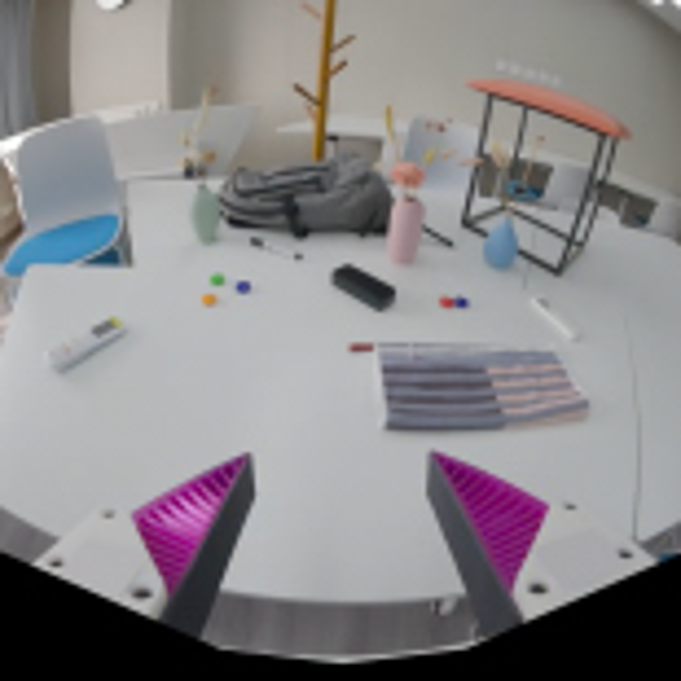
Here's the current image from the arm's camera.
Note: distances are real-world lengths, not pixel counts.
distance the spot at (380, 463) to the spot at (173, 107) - 110.9 inches
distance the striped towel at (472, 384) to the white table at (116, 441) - 21.1 inches
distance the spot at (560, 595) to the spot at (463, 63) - 120.0 inches
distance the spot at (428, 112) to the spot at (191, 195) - 83.6 inches
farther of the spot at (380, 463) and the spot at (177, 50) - the spot at (177, 50)
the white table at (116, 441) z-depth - 17.8 inches
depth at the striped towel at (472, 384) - 22.8 inches
